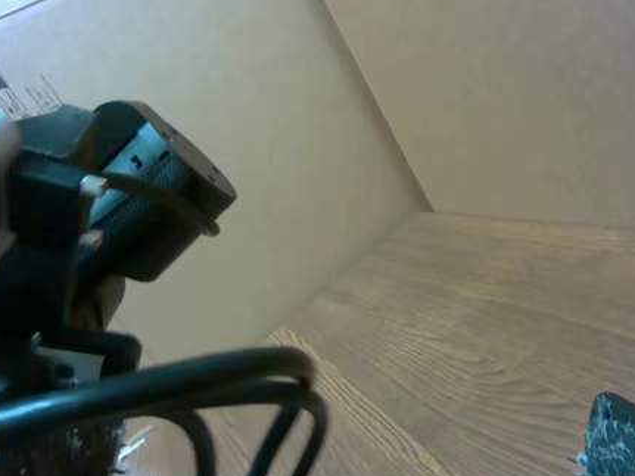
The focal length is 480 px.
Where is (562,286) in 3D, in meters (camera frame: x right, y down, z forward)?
(0.302, 0.060, 0.565)

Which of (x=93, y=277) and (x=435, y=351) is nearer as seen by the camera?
(x=93, y=277)

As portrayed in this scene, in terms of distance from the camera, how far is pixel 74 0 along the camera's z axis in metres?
0.81

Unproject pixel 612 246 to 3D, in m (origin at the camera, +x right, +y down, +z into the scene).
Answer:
(0.371, 0.011, 0.570)

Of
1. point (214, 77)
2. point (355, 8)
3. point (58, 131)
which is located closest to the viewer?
point (58, 131)

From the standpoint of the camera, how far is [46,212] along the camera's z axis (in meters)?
0.13

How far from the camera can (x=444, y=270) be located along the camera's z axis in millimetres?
765

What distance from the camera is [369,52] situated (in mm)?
825

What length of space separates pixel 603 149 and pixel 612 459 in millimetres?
558

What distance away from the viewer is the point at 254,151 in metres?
0.92

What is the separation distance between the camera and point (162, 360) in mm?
901

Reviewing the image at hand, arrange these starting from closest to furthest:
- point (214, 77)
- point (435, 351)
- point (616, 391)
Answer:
point (616, 391)
point (435, 351)
point (214, 77)

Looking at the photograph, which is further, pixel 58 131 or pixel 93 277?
pixel 93 277

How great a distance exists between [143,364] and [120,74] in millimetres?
510

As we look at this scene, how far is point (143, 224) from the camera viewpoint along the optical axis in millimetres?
207

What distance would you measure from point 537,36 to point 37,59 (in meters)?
0.75

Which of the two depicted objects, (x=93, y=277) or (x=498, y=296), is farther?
(x=498, y=296)

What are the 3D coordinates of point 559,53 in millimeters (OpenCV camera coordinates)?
(270, -206, 511)

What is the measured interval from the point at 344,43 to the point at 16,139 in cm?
89.9

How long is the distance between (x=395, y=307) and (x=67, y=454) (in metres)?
0.70

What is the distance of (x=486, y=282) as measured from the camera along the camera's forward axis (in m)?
0.67

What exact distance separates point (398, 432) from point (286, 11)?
762mm

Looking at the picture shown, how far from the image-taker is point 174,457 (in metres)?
0.78
